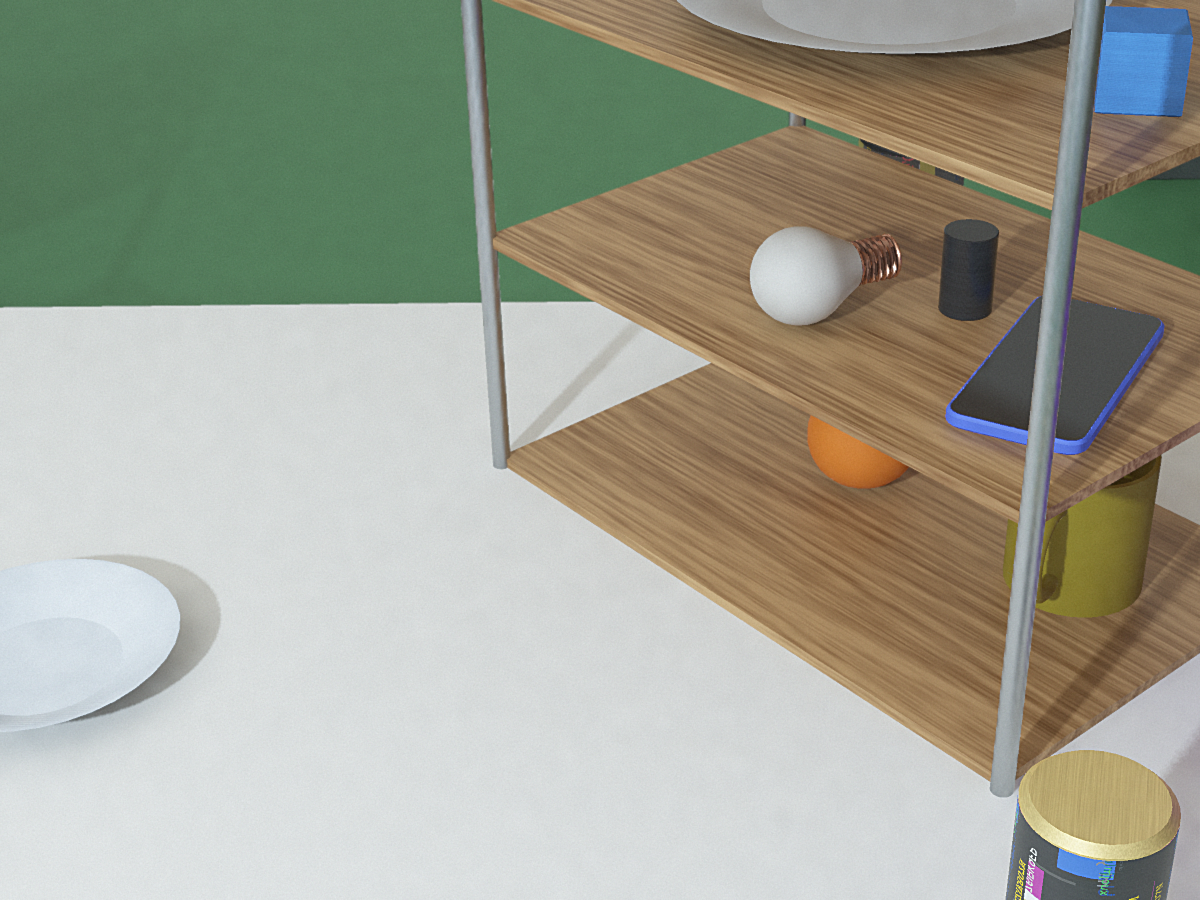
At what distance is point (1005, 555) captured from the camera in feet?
3.582

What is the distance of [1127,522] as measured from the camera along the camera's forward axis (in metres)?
1.033

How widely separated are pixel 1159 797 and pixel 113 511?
0.707 m

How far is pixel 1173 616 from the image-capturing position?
1.062 m

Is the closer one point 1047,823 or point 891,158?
point 1047,823

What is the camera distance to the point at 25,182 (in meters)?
3.873

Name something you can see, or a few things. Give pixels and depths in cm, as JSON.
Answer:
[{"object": "block", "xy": [1143, 61], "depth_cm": 84.5}, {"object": "cylinder", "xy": [968, 269], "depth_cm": 101.7}]

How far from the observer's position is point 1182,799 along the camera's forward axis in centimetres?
94.2

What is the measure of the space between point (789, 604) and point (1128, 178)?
0.368m

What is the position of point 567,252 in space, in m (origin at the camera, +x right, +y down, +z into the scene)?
(-0.020, -0.120, 1.125)

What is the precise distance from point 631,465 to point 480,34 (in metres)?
0.303

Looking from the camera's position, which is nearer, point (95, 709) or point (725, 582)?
point (95, 709)

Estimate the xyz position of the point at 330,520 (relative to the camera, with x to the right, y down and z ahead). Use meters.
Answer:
(-0.173, 0.045, 1.185)

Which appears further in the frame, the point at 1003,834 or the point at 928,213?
the point at 928,213

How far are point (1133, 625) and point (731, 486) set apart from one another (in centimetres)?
27.0

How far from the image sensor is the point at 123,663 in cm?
105.5

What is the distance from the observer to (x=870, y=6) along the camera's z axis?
0.992m

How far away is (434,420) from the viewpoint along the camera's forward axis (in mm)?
1289
